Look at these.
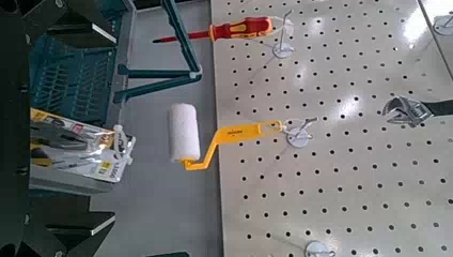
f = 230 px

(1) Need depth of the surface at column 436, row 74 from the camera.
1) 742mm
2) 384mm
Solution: 2
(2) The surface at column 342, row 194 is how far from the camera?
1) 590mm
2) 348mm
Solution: 2
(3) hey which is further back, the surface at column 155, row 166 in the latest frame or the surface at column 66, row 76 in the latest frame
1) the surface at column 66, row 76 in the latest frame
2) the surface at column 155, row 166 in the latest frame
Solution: 2
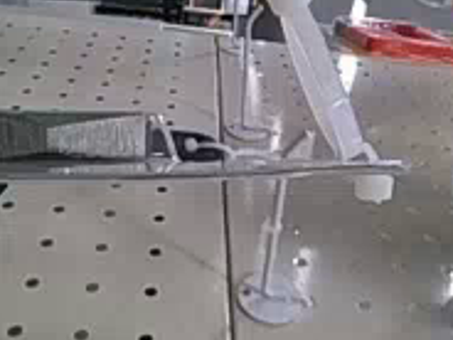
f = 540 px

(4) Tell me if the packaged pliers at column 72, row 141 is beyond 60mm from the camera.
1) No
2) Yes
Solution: 2
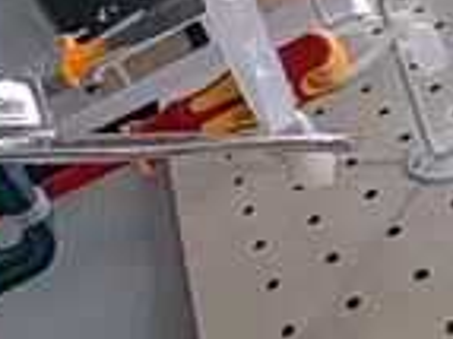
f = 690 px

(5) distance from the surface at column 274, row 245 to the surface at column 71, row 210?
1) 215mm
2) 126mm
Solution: 1
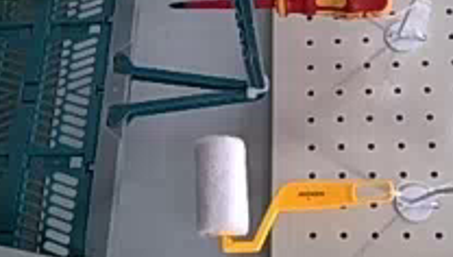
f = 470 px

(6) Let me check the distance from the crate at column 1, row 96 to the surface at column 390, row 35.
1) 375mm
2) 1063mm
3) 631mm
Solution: 1
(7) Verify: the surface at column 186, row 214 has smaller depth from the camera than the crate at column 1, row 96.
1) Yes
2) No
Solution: 2
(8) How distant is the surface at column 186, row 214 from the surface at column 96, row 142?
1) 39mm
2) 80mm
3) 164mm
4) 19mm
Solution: 3
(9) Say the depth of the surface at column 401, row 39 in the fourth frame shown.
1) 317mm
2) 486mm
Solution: 2
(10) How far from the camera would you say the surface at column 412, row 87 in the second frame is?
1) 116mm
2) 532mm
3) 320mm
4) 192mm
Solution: 2
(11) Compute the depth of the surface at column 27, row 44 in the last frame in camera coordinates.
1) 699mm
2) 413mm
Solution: 2
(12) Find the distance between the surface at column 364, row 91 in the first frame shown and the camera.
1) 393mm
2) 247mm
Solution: 1
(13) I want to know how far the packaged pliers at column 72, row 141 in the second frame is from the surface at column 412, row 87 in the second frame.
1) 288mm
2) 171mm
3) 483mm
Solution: 3
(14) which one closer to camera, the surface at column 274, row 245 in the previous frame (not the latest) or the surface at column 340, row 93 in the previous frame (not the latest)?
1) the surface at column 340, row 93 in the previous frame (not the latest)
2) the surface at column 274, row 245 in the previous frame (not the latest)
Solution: 2
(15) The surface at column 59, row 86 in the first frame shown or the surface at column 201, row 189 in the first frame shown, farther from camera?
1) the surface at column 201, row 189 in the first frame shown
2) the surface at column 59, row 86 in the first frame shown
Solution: 1
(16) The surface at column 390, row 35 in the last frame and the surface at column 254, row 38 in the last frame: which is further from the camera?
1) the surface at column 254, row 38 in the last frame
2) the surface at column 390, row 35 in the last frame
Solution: 2
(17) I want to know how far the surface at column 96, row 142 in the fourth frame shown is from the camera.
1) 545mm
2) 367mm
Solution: 2
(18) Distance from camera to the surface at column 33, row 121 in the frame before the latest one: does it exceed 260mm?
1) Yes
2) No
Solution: 2
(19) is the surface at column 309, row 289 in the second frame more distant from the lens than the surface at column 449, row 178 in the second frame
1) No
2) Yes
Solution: 1
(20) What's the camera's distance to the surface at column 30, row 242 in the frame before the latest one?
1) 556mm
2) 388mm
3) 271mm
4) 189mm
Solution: 4
